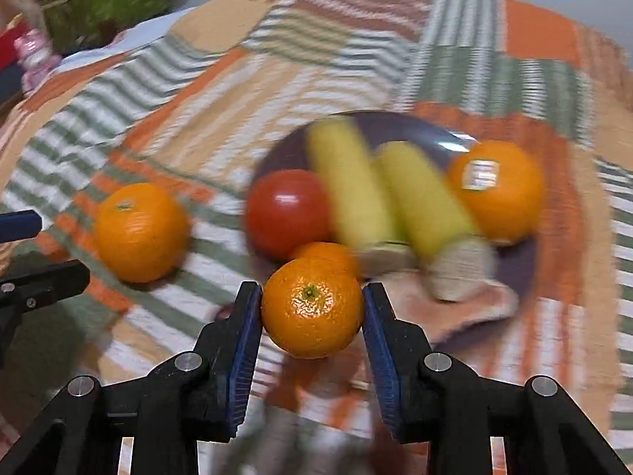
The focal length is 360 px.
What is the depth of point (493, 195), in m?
0.183
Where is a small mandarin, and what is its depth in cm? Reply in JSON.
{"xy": [312, 307], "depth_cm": 10.4}
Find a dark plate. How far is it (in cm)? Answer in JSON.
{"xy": [523, 269], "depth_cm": 19.2}
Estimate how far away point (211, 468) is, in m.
0.135
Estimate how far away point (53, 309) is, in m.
0.192
